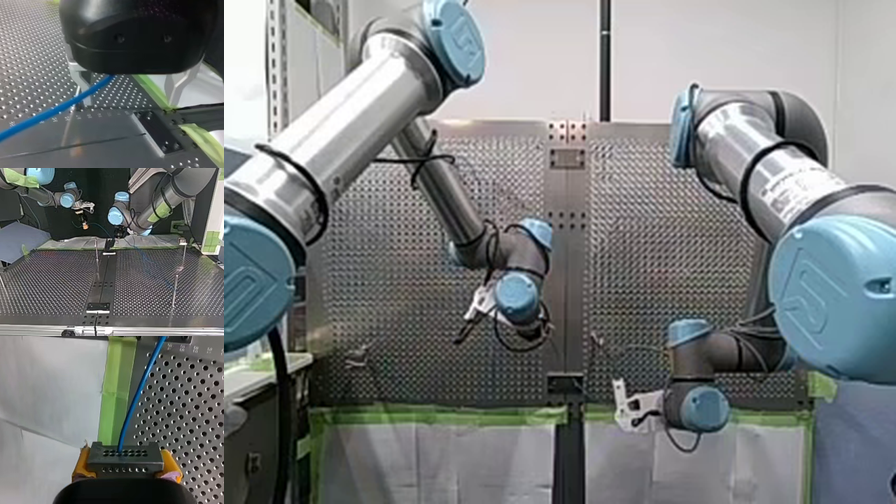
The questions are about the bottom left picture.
whats closer to the camera the point at (11, 393) or the green tape near (115, 388) -> the green tape near (115, 388)
depth check: the point at (177, 356) beyond the point at (95, 356)? -> nope
How far does the point at (76, 445) lie from the point of view of this shot? In cm, please. -> 43.0 cm
Tell me the distance from the camera to the point at (54, 478). In cm, please. -> 47.5 cm
